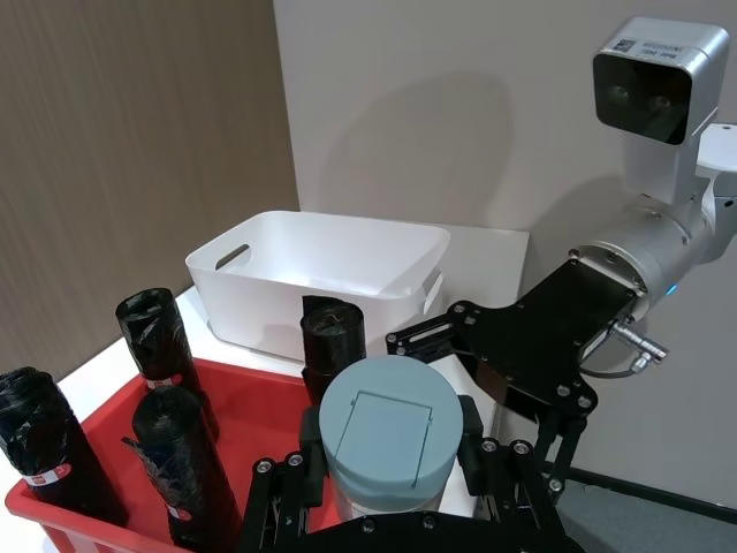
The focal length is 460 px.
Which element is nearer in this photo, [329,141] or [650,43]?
[650,43]

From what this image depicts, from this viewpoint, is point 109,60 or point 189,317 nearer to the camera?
point 109,60

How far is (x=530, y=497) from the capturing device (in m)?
0.141

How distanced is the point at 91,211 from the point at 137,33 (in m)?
0.237

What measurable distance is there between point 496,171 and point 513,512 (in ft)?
2.466

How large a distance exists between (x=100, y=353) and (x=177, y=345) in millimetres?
282

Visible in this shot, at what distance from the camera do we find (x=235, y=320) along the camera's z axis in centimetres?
56.1

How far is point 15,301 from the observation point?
486 mm

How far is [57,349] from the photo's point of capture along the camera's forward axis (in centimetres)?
53.6

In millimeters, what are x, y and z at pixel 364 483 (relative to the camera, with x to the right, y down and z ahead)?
(-2, 71, 151)

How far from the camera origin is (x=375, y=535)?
126 millimetres

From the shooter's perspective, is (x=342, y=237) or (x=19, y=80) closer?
(x=19, y=80)

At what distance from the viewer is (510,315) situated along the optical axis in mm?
246

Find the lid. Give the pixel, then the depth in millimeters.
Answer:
(390, 438), 156 millimeters

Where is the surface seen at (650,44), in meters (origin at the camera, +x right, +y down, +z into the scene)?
(0.106, -0.086, 0.171)

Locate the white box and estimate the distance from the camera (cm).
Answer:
(335, 271), 69.9 cm

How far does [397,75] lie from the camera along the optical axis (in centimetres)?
80.2

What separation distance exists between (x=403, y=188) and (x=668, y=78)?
0.742 metres

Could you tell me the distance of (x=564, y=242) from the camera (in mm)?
845
